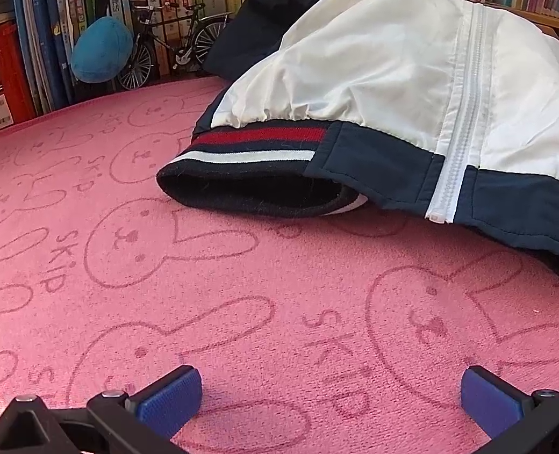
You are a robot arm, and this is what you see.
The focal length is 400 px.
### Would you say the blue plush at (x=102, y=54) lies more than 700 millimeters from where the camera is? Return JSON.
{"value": false}

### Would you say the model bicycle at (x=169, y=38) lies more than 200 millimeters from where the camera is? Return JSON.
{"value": true}

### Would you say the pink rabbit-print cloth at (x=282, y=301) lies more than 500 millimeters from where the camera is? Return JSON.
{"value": false}

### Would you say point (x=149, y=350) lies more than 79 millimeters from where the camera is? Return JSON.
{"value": true}

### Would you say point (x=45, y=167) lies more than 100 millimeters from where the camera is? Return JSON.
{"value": true}

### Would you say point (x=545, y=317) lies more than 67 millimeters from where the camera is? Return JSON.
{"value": true}

